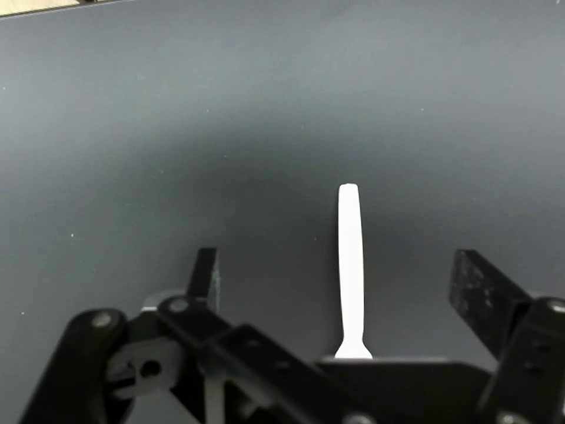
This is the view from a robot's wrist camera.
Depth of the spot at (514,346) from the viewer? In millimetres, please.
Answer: 95 mm
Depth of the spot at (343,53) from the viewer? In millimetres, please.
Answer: 226 mm
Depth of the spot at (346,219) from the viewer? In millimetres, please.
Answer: 245 mm
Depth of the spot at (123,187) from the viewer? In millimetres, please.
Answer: 228 mm
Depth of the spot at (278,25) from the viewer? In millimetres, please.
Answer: 220 mm
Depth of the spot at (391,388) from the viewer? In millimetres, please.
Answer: 90 mm
